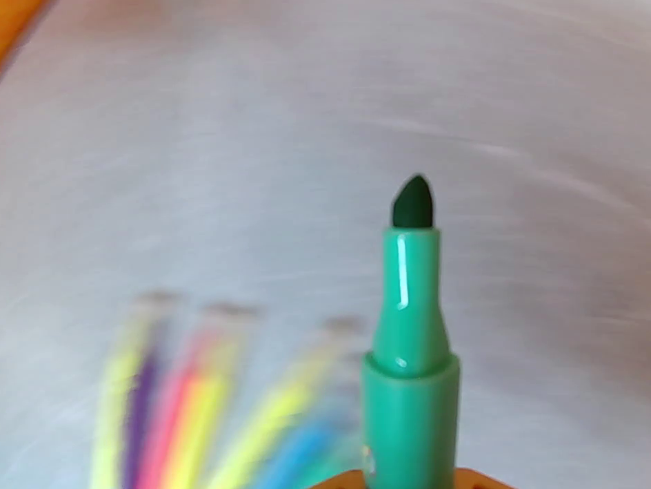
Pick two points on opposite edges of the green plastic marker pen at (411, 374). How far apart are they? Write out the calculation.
Actual size ≈ 1.3 cm
Opposite edges: (362, 374), (458, 374)
Size in pixels = 458 − 362 = 96 px
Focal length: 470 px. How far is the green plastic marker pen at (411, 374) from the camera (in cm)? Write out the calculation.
Depth = focal length × actual size ÷ size in pixels = 470 × 1.3 ÷ 96 = 6.4 cm
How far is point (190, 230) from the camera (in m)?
0.262
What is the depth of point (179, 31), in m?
0.322
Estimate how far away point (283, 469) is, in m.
0.202
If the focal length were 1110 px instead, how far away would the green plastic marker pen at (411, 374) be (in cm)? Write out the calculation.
Depth = focal length × actual size ÷ size in pixels = 1110 × 1.3 ÷ 96 = 15.0 cm
